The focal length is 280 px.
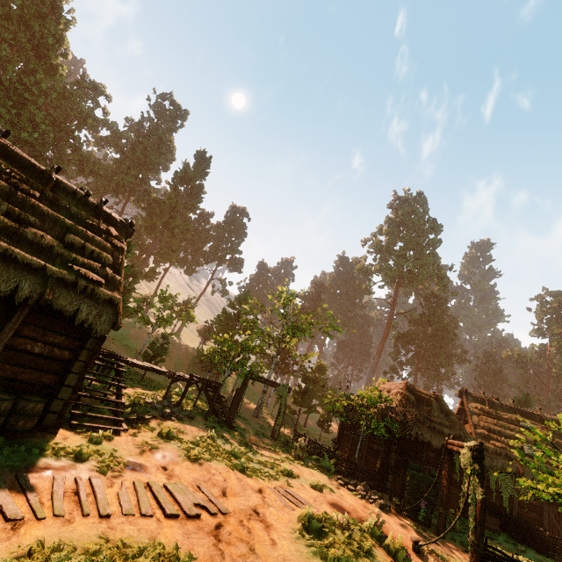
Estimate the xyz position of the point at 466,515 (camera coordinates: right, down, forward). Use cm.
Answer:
(1079, 1360, 1633)

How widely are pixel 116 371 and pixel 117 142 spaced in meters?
50.7

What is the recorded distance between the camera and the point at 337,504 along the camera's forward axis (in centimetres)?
1050

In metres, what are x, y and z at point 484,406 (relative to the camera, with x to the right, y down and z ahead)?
(15.71, 9.67, 21.72)

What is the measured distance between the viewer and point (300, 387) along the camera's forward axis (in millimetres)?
30594

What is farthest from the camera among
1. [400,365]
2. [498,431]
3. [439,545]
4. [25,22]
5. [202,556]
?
[400,365]

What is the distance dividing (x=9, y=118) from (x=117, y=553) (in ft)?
127

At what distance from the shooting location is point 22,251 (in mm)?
7887

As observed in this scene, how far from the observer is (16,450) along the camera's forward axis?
638cm

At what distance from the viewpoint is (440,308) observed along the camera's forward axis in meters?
55.2

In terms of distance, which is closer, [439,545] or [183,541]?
[183,541]

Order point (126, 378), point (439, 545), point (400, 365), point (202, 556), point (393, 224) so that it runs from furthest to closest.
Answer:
point (393, 224)
point (400, 365)
point (126, 378)
point (439, 545)
point (202, 556)

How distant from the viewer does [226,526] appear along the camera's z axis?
6410mm

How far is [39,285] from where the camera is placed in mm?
7723

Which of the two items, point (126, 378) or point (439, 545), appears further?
point (126, 378)

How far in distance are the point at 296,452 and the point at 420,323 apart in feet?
157

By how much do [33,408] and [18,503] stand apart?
3002 mm

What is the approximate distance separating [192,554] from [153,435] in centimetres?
601

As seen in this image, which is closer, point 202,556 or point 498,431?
point 202,556

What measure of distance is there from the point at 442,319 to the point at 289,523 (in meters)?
56.1

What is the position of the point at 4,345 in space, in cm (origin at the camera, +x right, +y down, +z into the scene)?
(-725, 169, 738)

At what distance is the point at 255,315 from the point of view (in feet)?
98.8

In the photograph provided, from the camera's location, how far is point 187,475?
8.26 m
